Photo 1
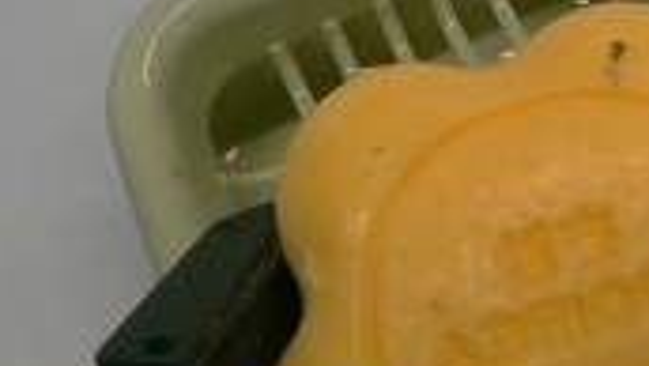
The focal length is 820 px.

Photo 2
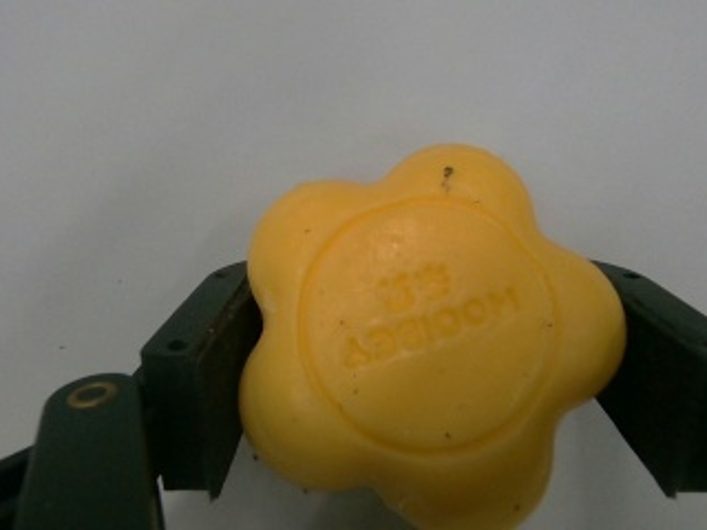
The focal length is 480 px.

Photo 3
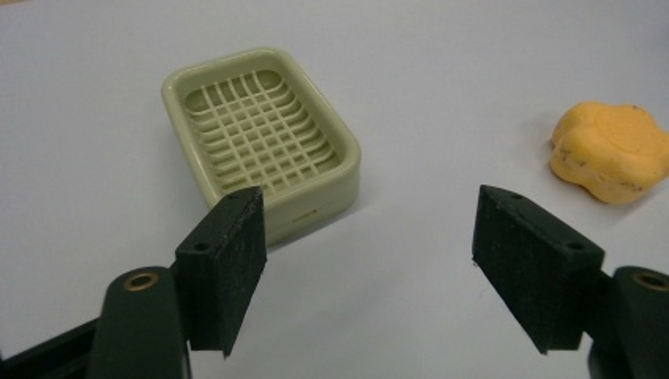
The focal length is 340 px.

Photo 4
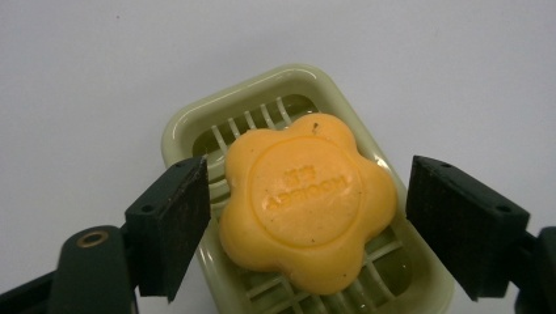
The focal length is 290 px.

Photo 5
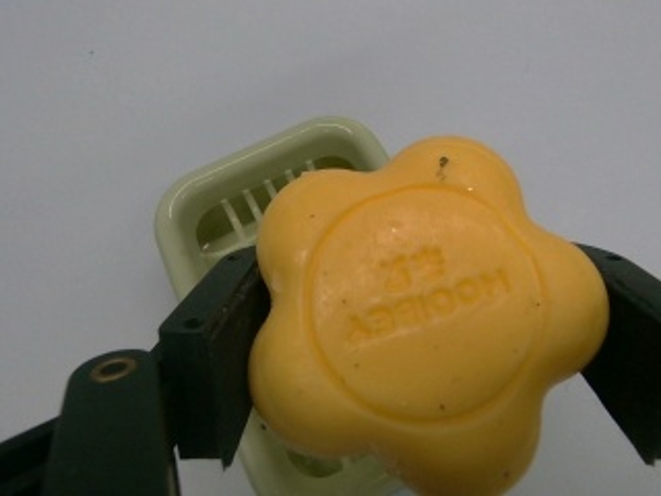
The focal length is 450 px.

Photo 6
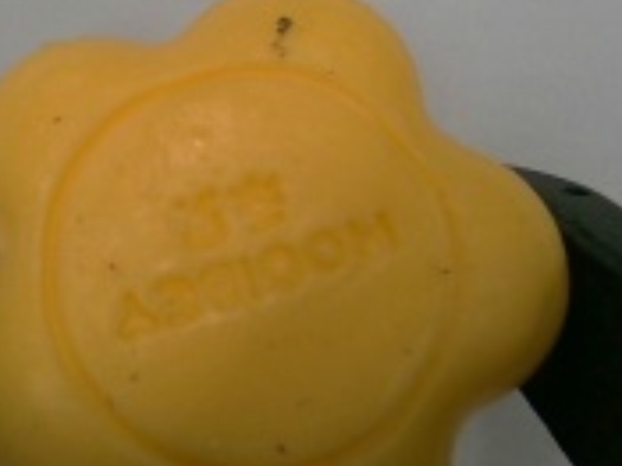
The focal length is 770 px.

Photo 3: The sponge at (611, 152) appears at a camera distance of 188 millimetres.
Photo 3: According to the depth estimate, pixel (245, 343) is 155 millimetres from the camera.
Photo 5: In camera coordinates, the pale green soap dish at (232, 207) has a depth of 173 millimetres.
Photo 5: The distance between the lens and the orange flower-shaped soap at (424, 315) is 66 millimetres.
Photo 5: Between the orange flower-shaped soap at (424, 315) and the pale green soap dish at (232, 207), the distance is 121 millimetres.
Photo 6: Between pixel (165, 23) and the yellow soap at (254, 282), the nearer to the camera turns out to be the yellow soap at (254, 282).
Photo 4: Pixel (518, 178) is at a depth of 146 millimetres.
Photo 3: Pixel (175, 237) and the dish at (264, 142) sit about 72 millimetres from each other.
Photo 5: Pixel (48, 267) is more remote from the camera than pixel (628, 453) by 46 millimetres.
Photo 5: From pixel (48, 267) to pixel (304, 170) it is 112 millimetres.
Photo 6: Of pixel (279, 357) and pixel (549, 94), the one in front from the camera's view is pixel (279, 357).
